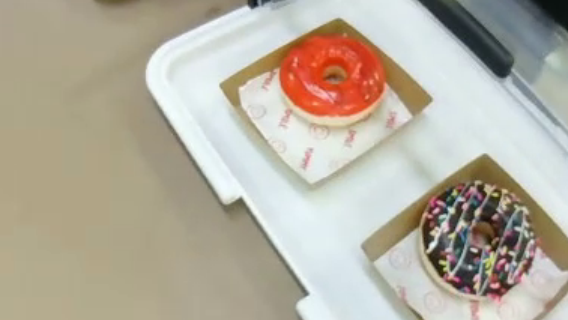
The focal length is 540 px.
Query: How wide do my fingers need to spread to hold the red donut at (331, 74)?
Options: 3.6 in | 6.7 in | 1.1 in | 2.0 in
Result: 3.6 in
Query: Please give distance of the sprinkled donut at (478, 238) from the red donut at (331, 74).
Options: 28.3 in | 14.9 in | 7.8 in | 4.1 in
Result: 7.8 in
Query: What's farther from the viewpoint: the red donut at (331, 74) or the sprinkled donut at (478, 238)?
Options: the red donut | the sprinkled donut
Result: the red donut
